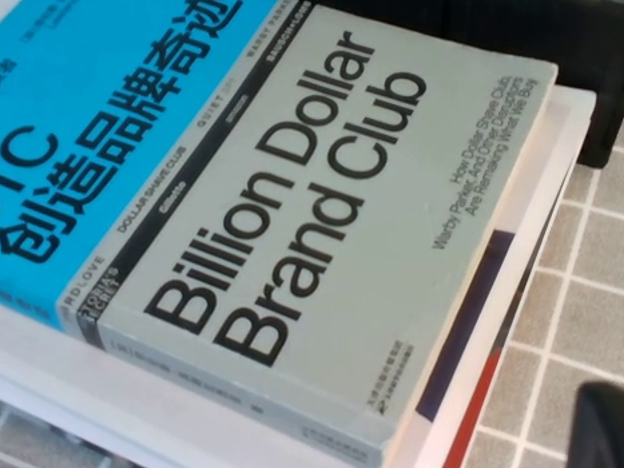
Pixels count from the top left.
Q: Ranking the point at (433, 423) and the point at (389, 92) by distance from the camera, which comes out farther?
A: the point at (389, 92)
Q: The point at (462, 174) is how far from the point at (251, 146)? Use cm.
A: 8.3 centimeters
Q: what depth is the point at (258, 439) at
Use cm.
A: 27.5 centimeters
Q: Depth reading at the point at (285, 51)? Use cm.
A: 35.0 centimeters
